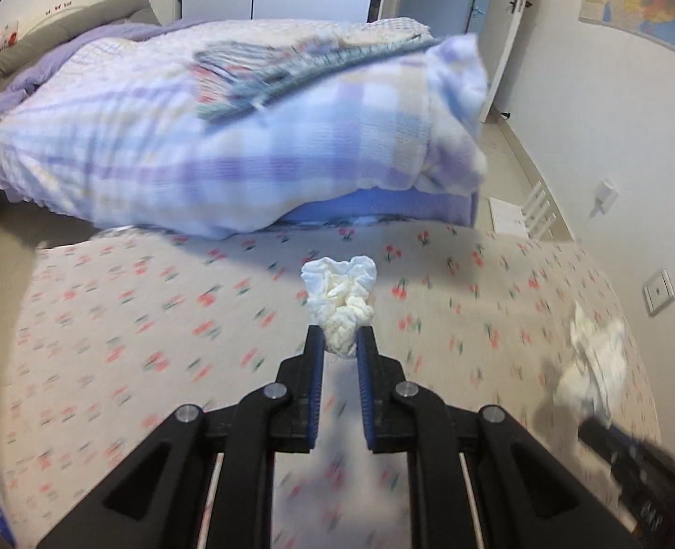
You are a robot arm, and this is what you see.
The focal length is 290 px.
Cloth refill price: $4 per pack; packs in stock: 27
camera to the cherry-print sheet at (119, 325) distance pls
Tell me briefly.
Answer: Depth: 19.7 cm.
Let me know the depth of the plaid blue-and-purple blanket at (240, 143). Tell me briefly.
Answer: Maybe 18.1 cm.
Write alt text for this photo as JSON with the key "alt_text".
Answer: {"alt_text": "Black robot gripper over a patterned surface in a bedroom, with a bed behind it"}
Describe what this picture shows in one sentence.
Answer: A black gripper with a crumpled white item at its tips is above a pale surface with a red print, in front of a bed with a plaid cover, while part of another dark device is near a second white item on the right.
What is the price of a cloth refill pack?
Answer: $4 per pack
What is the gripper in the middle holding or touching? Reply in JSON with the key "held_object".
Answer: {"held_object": "crumpled white cloth or tissue"}
